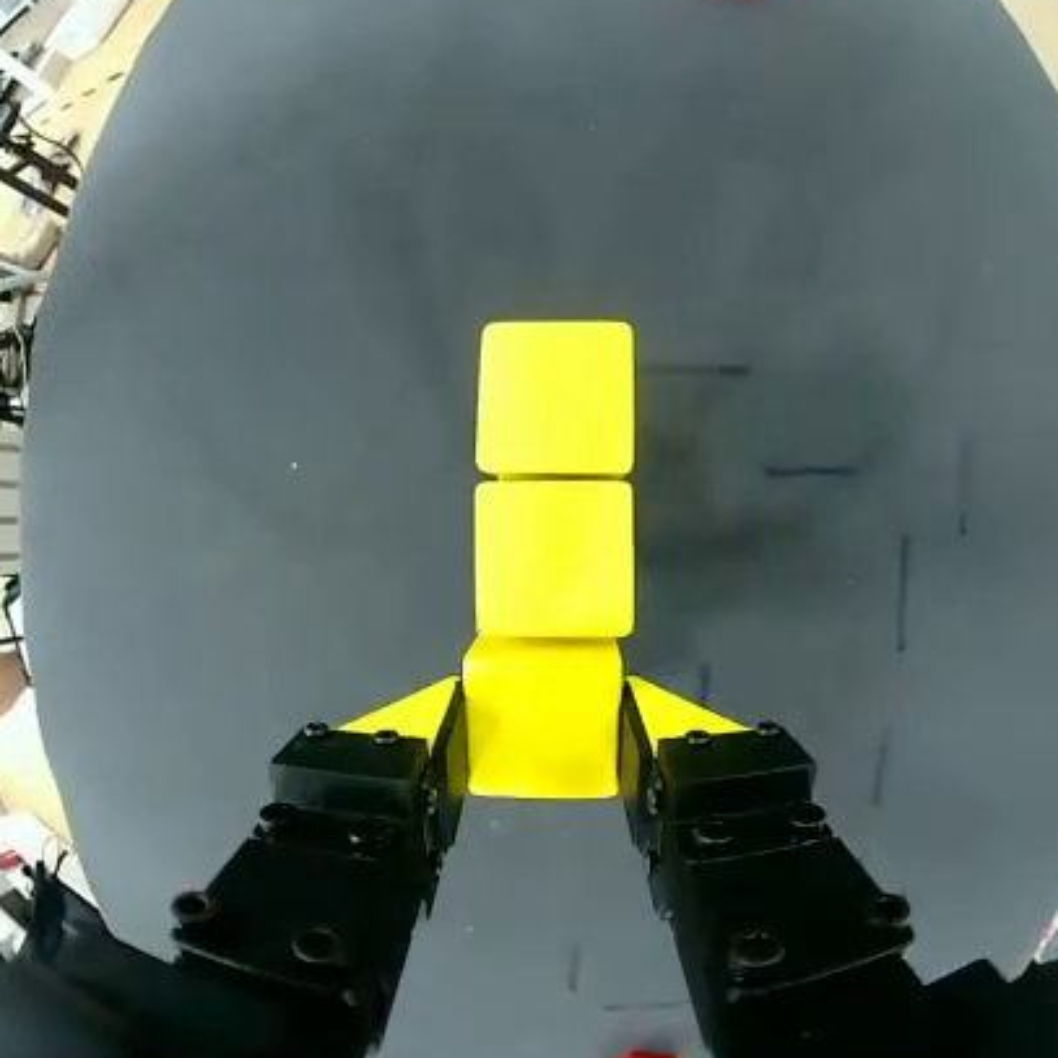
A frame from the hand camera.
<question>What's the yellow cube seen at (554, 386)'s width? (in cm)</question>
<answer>3.0 cm</answer>
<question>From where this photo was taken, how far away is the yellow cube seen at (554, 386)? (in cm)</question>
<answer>10.6 cm</answer>
